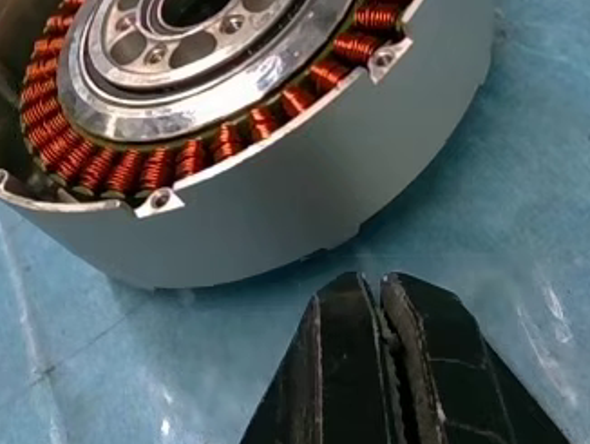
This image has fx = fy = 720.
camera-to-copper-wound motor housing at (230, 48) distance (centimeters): 11.4
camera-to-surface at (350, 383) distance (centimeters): 6.9
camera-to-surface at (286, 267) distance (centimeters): 12.3
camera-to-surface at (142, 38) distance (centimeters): 12.8
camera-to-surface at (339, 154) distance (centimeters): 9.8
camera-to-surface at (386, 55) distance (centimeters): 9.6
